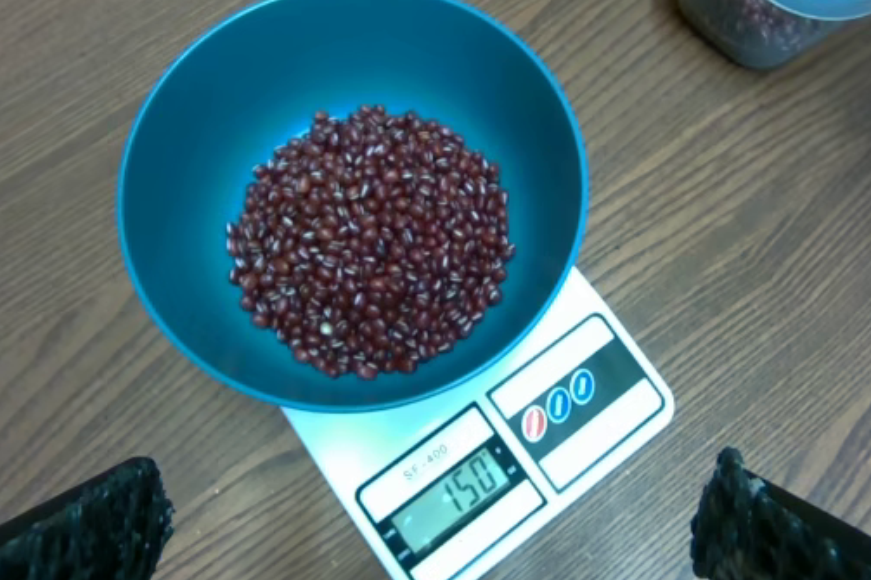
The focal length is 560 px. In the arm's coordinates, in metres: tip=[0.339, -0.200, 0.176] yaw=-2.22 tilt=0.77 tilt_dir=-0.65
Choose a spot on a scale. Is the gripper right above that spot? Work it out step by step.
Scale: pixel (452, 470)
Spot straight below the gripper: (436, 481)
Gap right in the picture ≈ 0.006 m
Gap up in the picture ≈ 0.005 m
Picture right, in the arm's axes = (cos(yaw), sin(yaw)) = (cos(-2.22), sin(-2.22)) = (-0.605, -0.797)
Picture up, in the arm's axes = (-sin(yaw), cos(yaw)) = (0.797, -0.605)
Move = gap right · picture right + gap up · picture up = 0.006 · (-0.605, -0.797) + 0.005 · (0.797, -0.605) = (0.000, -0.008) m
New position = tip + move = (0.339, -0.200) + (0.000, -0.008) = (0.339, -0.208) m
Distance to move = √(0.000² + (-0.008)²) = 0.008 m
Lined up (within 0.02 m)? 0.008 < 0.02, so yes
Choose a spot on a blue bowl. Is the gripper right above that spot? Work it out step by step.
Blue bowl: pixel (338, 47)
Spot straight below the gripper: (436, 481)
Gap right in the picture ≈ -0.045 m
Gap up in the picture ≈ 0.180 m
Picture right, in the arm's axes = (cos(yaw), sin(yaw)) = (cos(-2.22), sin(-2.22)) = (-0.605, -0.797)
Picture up, in the arm's axes = (-sin(yaw), cos(yaw)) = (0.797, -0.605)
Move = gap right · picture right + gap up · picture up = -0.045 · (-0.605, -0.797) + 0.180 · (0.797, -0.605) = (0.171, -0.073) m
New position = tip + move = (0.339, -0.200) + (0.171, -0.073) = (0.510, -0.273) m
Distance to move = √(0.171² + (-0.073)²) = 0.186 m
Lined up (within 0.02 m)? 0.186 ≥ 0.02, so no
